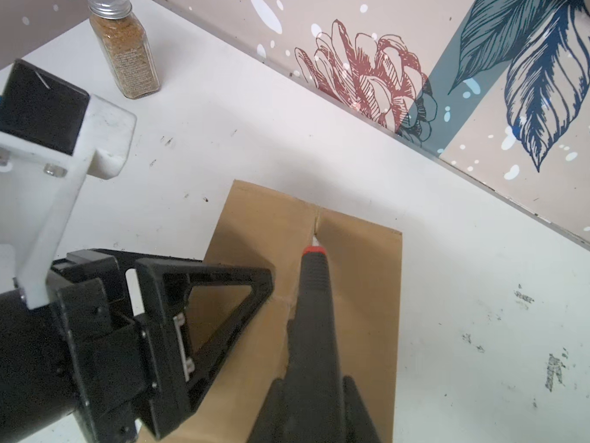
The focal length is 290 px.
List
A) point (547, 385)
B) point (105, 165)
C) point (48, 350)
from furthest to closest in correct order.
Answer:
point (547, 385) → point (105, 165) → point (48, 350)

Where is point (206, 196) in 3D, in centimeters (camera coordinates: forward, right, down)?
(38.5, -11.2, -3.0)

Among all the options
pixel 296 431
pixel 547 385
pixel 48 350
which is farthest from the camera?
pixel 547 385

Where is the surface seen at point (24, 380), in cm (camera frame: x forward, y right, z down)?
(11.3, -10.0, 5.5)

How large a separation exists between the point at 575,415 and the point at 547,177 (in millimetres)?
320

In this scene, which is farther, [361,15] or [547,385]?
[361,15]

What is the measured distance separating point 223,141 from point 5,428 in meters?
0.361

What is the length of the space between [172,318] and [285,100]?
42.3cm

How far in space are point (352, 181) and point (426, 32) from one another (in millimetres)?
218

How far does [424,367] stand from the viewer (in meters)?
0.335

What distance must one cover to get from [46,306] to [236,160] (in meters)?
0.312

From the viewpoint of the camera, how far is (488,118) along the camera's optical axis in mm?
433

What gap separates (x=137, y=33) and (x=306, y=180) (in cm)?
26.8

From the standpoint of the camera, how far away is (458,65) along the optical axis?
407 millimetres

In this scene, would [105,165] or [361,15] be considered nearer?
[105,165]

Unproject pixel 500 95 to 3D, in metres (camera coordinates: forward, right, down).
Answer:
(0.405, 0.299, -0.171)

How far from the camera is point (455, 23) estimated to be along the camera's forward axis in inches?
14.77

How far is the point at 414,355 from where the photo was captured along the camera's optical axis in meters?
0.339

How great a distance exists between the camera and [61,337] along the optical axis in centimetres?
11.9

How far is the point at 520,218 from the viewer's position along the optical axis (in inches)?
17.99

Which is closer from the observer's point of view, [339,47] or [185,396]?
[185,396]

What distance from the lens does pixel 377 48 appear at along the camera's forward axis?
17.48 inches

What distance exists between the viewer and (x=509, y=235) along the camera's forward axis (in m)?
0.438
